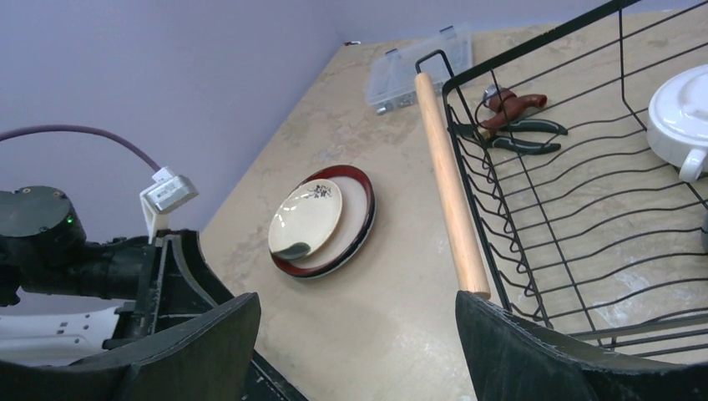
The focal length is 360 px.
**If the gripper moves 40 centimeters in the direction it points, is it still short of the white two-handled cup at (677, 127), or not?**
no

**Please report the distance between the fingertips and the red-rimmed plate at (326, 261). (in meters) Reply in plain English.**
The red-rimmed plate at (326, 261) is located 0.400 meters from the end effector's fingertips.

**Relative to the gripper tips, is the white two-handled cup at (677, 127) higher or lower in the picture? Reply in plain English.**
In the picture, the white two-handled cup at (677, 127) appears higher than the gripper tips.

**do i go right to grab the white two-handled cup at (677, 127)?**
yes

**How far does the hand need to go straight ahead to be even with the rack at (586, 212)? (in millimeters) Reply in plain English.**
The rack at (586, 212) lies ahead of the gripper tips, along the gripper axis, by 211 millimeters.

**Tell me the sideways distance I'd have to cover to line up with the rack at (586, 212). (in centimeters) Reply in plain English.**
For the fingers to line up with the rack at (586, 212), the hand should shift 26.3 centimeters to the right.

